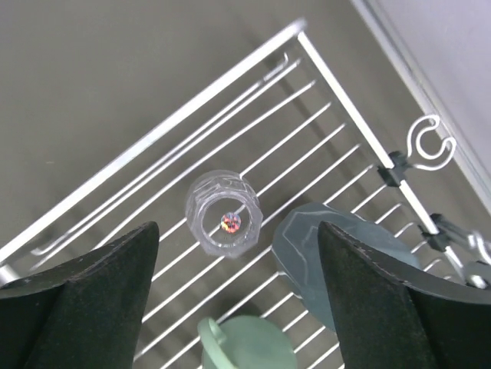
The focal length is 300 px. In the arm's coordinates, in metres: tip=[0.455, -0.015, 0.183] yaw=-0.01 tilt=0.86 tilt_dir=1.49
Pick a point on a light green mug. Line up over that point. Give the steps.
Light green mug: at (246, 342)
Going straight down, the gripper lands at: (231, 216)
Offset right in the image ≈ 0.016 m
Offset up in the image ≈ -0.110 m
Image right, in the arm's axes = (cos(yaw), sin(yaw)) = (cos(-0.01), sin(-0.01)) = (1.000, -0.010)
Image up, in the arm's axes = (-sin(yaw), cos(yaw)) = (0.010, 1.000)
Move = offset right × image right + offset up × image up = 0.016 × (1.000, -0.010) + (-0.110) × (0.010, 1.000) = (0.015, -0.110) m
Goal = tip + move = (0.455, -0.015) + (0.015, -0.110) = (0.470, -0.125) m
Distance to move = √(0.015² + (-0.110)²) = 0.111 m
Lined up before the move (within 0.02 m)? 0.111 ≥ 0.02, so no
